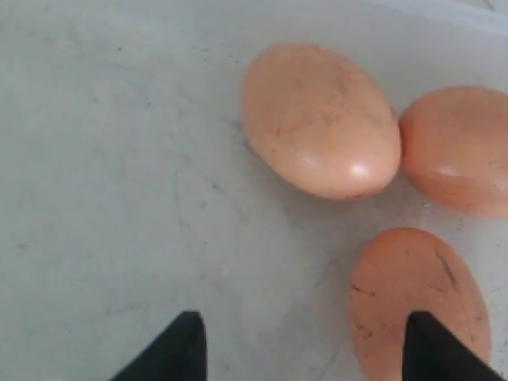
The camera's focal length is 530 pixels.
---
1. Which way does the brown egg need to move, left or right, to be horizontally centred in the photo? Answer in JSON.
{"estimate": "left"}
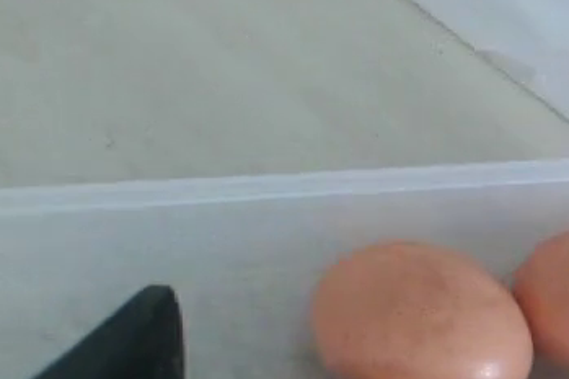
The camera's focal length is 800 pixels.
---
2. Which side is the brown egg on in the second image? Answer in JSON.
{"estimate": "right"}
